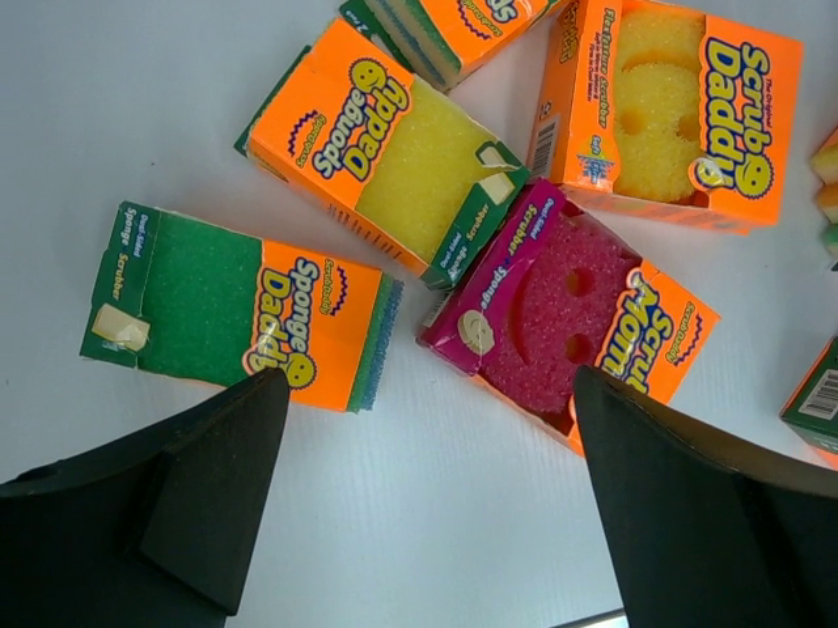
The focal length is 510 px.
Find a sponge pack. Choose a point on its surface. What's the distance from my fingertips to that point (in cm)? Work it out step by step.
Where the fingertips would meet: pixel (428, 380), depth ≈ 14.9 cm
Sponge pack: pixel (202, 301), depth ≈ 22.4 cm
Ahead = object depth − fingertip depth = 22.4 − 14.9 = 7.5 cm
Right of the fingertips ≈ -9.9 cm
Down from the fingertips ≈ -2.5 cm
Straight-line distance = √(ahead² + right² + down²) = √(7.5² + (-9.9)² + (-2.5)²) = 12.7 cm
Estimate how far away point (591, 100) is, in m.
0.26
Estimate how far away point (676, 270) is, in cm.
31.9
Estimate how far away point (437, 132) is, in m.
0.24
